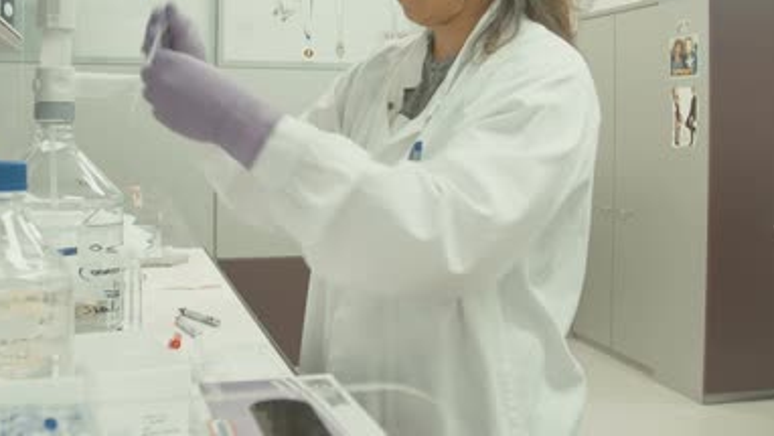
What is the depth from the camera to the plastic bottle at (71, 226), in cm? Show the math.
Edge pixels: (69, 120), (81, 332)
True span across the line of sight ≈ 26.5 cm
Span in pixels = √((81 - 69)² + (332 - 120)²) = 212 px
Focal length ≈ 830 px
Distance = focal length × true span / span in pixels = 830 × 26.5 / 212 = 103.8 cm
